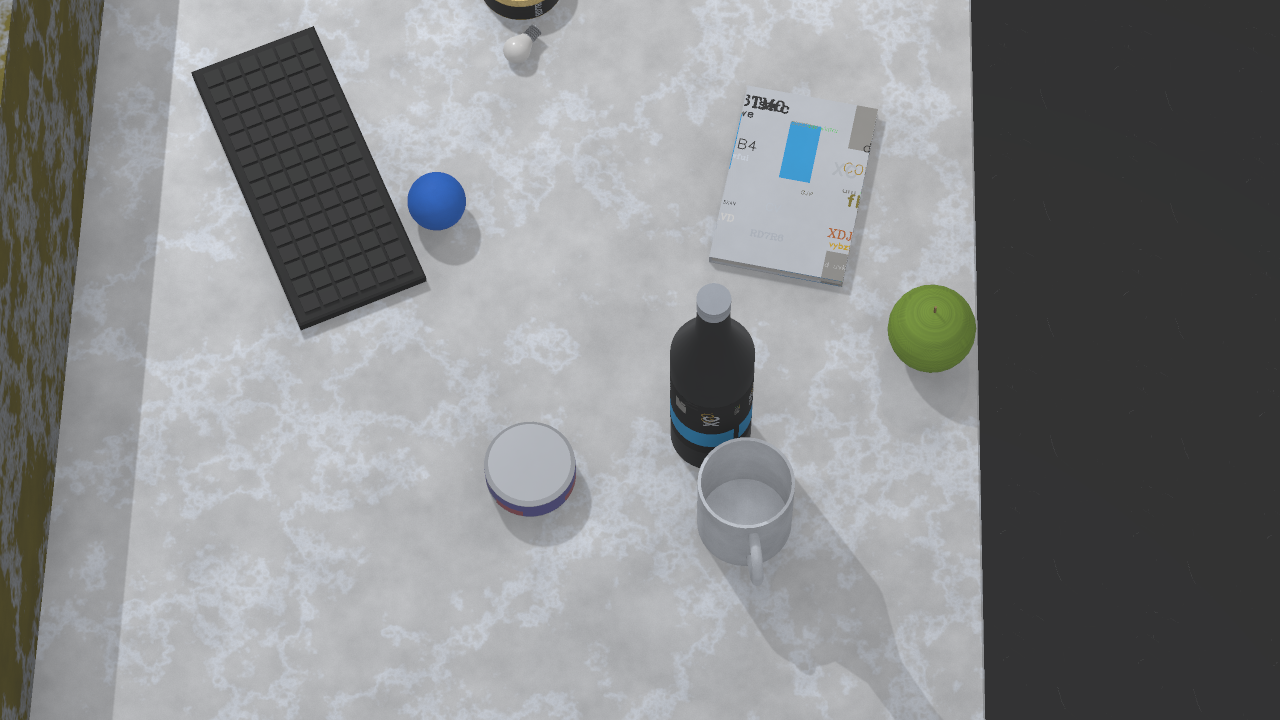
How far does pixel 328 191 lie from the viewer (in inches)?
122.46

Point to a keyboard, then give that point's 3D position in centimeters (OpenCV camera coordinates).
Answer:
(308,178), at (-32.3, -17.7, 311.6)

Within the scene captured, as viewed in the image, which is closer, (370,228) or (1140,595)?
(370,228)

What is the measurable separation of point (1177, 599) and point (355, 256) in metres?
1.087

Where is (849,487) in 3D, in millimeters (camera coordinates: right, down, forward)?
(196, 119, 2996)

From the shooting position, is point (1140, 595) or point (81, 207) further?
point (1140, 595)

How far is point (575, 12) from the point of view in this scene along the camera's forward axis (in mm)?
3203

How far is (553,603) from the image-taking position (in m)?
2.953

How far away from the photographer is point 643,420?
302.5cm

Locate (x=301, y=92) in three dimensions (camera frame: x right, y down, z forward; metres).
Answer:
(-0.333, -0.263, 3.151)

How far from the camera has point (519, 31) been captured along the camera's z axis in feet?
10.483

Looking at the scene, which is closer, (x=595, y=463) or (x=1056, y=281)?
(x=595, y=463)

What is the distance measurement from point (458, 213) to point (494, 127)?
4.75 inches

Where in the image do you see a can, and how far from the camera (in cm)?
(530,469), 296.9 cm

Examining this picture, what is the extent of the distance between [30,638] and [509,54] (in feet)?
2.436

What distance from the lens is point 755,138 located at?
3.130m

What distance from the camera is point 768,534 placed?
290.4 cm

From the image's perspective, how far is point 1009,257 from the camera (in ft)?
12.392

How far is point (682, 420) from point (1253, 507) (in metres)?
0.987
